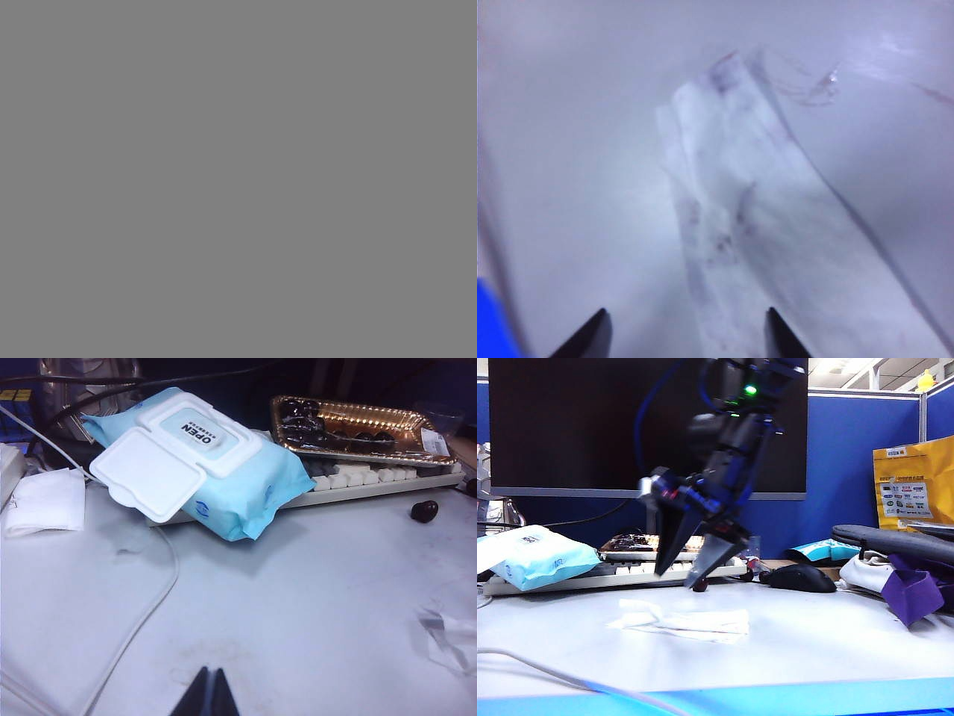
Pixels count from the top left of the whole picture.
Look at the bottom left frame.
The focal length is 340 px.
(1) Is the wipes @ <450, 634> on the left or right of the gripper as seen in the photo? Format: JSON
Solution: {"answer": "right"}
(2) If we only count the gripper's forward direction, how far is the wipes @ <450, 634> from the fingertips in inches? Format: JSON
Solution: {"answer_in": 5.9}
